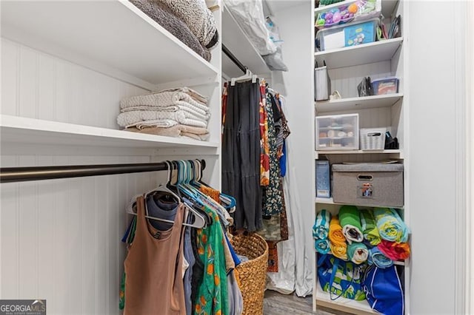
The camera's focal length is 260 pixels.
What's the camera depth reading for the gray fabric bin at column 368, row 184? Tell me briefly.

I'd estimate 1.53 meters.

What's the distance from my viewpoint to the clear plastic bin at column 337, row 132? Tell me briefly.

Approximately 1.65 meters.

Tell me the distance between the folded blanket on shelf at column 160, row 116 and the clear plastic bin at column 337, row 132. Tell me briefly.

Around 1.13 meters.

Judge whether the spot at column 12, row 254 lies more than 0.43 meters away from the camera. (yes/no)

Yes

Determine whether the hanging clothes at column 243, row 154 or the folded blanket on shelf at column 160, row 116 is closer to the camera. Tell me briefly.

The folded blanket on shelf, I think.

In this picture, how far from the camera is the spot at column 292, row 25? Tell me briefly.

Around 2.07 meters.

